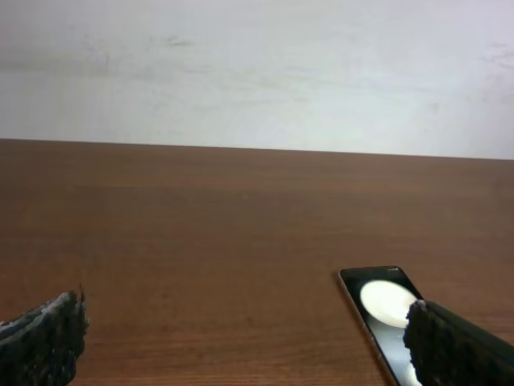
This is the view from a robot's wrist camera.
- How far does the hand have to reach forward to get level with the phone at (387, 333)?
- 5.6 inches from the fingertips.
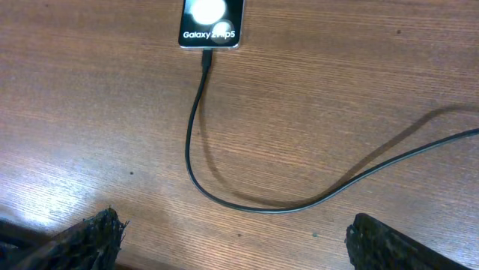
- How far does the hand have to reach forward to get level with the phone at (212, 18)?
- 8.9 inches from the fingertips.
